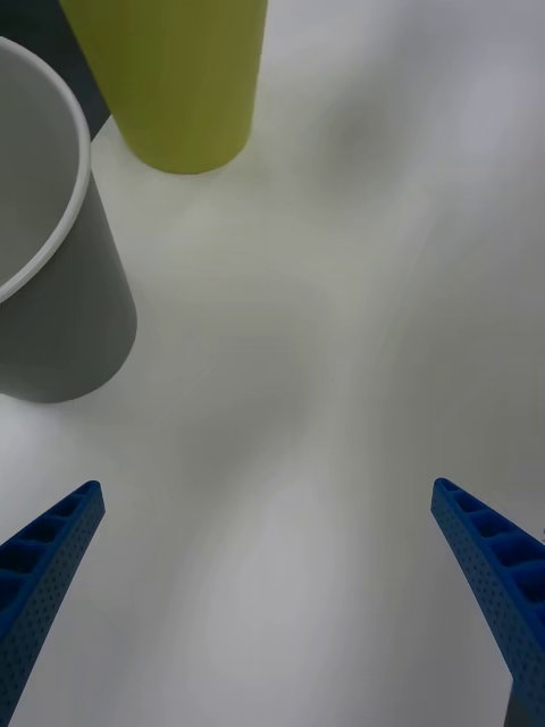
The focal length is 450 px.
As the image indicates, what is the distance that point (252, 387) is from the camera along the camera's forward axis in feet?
1.461

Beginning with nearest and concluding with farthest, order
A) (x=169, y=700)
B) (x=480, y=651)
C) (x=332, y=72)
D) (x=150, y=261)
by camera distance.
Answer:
1. (x=169, y=700)
2. (x=480, y=651)
3. (x=150, y=261)
4. (x=332, y=72)

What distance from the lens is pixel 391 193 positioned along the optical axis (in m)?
0.527

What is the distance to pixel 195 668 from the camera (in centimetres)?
37.1

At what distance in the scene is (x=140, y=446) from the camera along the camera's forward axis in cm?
42.1

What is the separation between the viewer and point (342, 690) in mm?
373

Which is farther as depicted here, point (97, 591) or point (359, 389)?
point (359, 389)

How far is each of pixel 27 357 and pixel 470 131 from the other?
576mm

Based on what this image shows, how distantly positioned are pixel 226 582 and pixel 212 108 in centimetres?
44.5

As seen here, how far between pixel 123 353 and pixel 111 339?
0.045 meters

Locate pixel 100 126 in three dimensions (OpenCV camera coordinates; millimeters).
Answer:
(-206, -289, 534)

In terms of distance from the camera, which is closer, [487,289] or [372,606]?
[372,606]

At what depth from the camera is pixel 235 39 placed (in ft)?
1.230

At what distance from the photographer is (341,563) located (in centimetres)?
40.2

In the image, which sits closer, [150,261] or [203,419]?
[203,419]

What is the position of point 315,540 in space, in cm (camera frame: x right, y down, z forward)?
(4.0, 15.9, 40.7)

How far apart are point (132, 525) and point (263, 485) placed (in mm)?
124

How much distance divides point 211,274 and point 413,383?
0.241 meters

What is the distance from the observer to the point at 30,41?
576mm

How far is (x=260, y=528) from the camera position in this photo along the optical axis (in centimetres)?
40.7

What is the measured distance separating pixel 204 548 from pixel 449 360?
307mm

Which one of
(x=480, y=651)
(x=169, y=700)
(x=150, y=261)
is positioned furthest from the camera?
(x=150, y=261)

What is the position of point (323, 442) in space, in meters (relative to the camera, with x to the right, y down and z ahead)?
(0.051, 0.074, 0.434)
